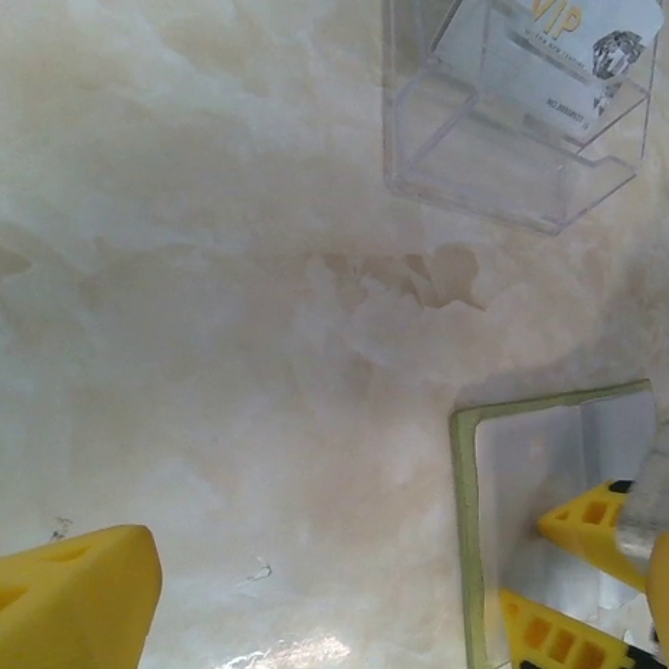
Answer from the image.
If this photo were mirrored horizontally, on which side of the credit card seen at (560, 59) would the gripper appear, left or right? right
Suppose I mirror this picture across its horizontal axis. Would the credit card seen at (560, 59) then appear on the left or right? right
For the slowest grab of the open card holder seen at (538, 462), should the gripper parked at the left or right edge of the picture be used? left
